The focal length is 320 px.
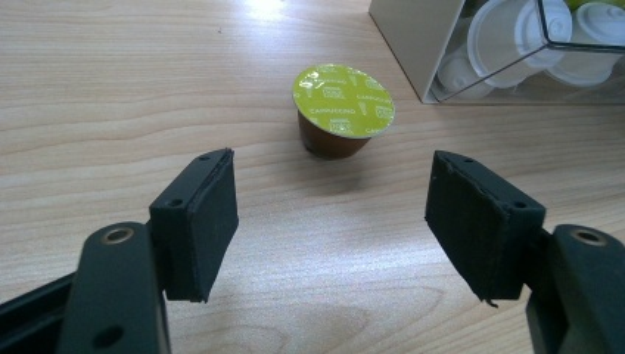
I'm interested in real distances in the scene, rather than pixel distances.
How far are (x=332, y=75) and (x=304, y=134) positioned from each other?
0.034m

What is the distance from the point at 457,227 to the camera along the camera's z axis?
0.299 ft

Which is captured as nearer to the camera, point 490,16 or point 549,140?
point 490,16

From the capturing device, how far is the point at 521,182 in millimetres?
204

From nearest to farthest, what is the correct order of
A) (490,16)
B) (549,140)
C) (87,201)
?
(87,201) → (490,16) → (549,140)

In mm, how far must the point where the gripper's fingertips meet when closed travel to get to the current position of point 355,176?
74

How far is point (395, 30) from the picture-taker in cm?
25.6

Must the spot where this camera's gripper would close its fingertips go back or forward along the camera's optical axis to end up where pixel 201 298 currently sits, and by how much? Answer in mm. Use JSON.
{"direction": "back", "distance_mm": 30}

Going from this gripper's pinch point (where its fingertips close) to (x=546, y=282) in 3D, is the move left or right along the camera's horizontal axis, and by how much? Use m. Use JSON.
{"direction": "right", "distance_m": 0.044}

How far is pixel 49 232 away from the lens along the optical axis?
0.431ft

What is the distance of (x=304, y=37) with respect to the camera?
0.820 feet

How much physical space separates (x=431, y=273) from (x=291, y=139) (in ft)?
0.336

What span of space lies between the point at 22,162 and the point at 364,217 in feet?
0.537

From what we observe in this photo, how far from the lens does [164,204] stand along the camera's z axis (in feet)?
0.232

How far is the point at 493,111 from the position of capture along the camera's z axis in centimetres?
24.4

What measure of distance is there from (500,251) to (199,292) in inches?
2.82

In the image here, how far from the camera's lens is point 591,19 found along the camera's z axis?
202 mm

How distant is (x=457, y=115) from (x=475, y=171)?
16.2cm

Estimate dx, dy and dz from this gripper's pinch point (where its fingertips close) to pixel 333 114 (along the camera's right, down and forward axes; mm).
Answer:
(5, -25, 45)

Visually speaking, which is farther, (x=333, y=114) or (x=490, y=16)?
(x=490, y=16)

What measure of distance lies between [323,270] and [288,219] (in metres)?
0.030

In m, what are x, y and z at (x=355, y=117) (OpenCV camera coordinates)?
(0.021, -0.029, 0.154)

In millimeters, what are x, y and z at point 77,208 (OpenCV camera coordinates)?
(-103, 14, 139)

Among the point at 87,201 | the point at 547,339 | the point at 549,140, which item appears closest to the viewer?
the point at 547,339

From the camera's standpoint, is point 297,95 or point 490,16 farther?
point 490,16

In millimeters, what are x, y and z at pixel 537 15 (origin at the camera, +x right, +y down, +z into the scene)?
(106, -77, 150)

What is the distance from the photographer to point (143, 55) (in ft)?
0.666
